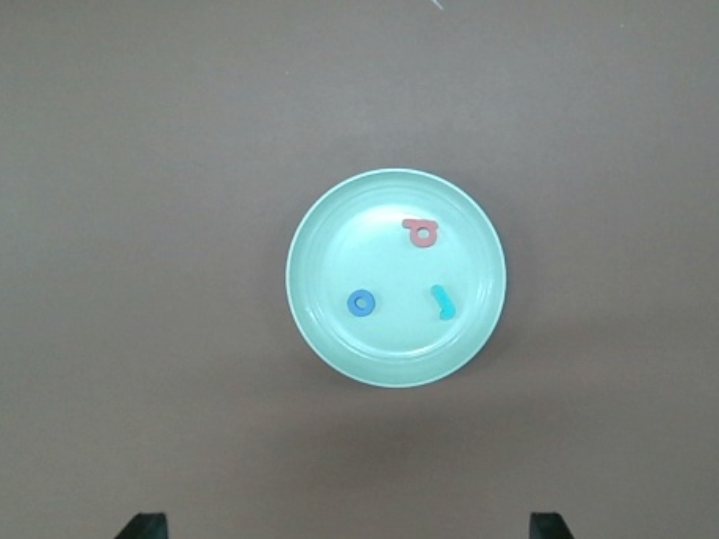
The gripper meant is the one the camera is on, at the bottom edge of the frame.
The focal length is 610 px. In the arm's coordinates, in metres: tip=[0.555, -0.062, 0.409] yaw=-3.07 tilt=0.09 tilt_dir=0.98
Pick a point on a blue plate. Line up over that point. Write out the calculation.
Blue plate: at (396, 273)
Spot straight below the gripper: (401, 293)
Error right in the picture: about -0.005 m
Error up in the picture: about 0.019 m
Picture right, in the arm's axes = (cos(yaw), sin(yaw)) = (cos(-3.07), sin(-3.07)) = (-0.997, -0.072)
Picture up, in the arm's axes = (-sin(yaw), cos(yaw)) = (0.072, -0.997)
Move = error right * picture right + error up * picture up = -0.005 * (-0.997, -0.072) + 0.019 * (0.072, -0.997) = (0.006, -0.019) m
Goal = tip + move = (0.555, -0.062) + (0.006, -0.019) = (0.561, -0.081) m
Distance to move = sqrt(0.006^2 + (-0.019)^2) = 0.01992 m
Already lined up (within 0.02 m)? 0.01992 < 0.02, so yes
